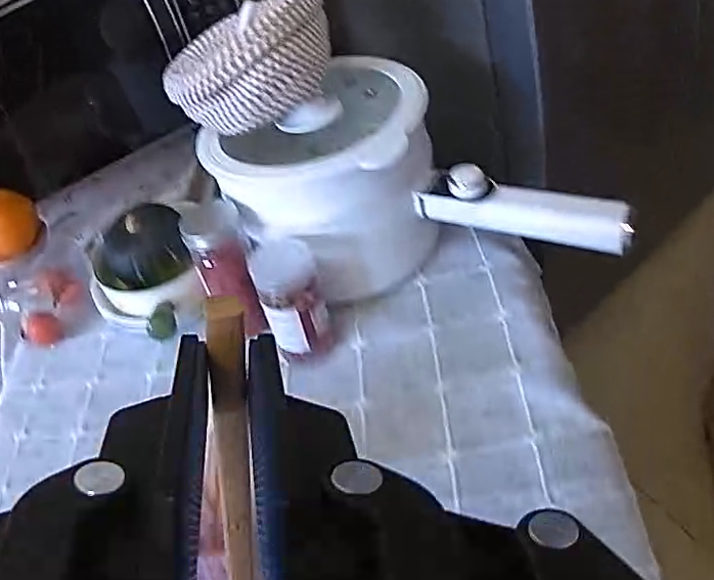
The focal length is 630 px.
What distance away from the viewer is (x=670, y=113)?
83.8 centimetres

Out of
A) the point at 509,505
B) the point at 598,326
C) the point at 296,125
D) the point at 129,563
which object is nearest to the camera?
the point at 129,563

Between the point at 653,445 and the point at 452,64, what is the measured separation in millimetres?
580

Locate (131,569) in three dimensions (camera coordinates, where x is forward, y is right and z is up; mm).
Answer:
(70, -26, -36)

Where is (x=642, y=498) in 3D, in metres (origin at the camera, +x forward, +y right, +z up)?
(0.750, 0.390, -0.283)

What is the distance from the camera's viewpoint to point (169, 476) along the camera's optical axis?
0.084m

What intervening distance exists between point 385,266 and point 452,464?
21.8 centimetres

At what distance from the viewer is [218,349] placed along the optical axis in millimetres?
120

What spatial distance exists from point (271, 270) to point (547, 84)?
1.183 feet

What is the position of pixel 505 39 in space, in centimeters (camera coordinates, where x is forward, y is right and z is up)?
(63.2, 17.0, 26.2)

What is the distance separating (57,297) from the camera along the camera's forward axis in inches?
28.86

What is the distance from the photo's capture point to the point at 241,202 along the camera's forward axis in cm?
58.2

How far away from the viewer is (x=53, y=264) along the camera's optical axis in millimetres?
750

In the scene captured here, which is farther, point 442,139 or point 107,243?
point 442,139

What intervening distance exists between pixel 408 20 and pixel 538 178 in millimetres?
262

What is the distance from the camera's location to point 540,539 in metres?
0.075

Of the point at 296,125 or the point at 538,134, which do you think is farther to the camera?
the point at 538,134

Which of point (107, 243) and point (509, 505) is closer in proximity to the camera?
point (509, 505)

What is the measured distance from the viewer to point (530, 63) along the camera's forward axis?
622mm

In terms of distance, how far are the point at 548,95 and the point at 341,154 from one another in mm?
268

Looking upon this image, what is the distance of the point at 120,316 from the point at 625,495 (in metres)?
0.537

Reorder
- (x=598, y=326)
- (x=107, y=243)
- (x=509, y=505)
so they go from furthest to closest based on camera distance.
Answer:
1. (x=598, y=326)
2. (x=107, y=243)
3. (x=509, y=505)

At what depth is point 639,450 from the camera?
2.619 feet
